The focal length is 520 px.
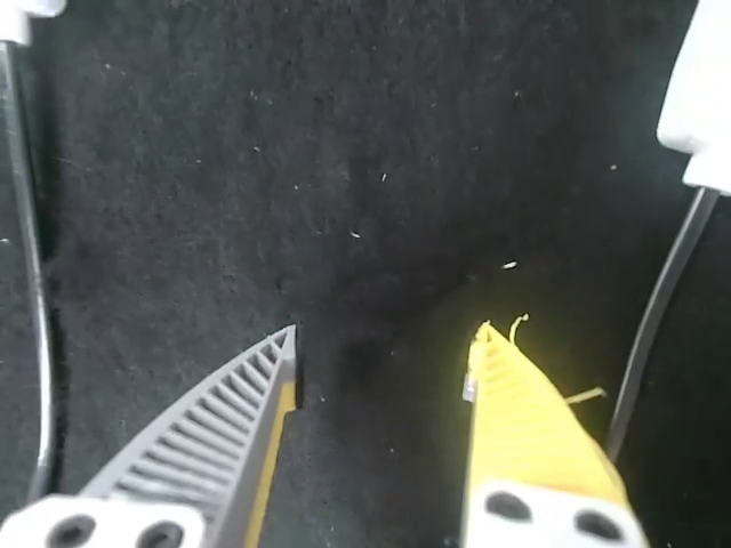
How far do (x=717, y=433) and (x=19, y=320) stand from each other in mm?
191

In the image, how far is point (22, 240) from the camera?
5.78 inches

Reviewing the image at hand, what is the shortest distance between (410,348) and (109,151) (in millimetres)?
98

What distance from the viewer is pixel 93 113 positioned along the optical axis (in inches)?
5.63

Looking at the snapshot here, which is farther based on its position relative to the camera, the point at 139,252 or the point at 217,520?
the point at 139,252

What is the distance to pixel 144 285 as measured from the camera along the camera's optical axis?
145mm

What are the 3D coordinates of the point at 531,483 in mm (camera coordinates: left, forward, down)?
(-27, 79, 33)

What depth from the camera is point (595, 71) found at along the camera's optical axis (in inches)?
5.12

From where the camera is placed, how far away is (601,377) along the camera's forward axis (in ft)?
0.443

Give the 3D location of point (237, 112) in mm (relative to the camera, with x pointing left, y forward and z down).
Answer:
(31, 139, -41)

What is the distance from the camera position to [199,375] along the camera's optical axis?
14.5 cm

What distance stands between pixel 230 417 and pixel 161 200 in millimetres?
73

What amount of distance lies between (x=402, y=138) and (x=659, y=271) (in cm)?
7.3

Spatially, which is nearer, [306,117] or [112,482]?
[112,482]

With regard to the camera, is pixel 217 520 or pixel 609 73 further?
pixel 609 73

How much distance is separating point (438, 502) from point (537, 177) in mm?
91

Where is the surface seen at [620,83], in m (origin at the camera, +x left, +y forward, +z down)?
(-0.067, 0.130, -0.045)

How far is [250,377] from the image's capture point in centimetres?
10.8

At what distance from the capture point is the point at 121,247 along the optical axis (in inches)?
5.70

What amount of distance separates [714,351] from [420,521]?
0.088m

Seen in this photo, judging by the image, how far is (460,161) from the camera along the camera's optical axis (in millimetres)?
135
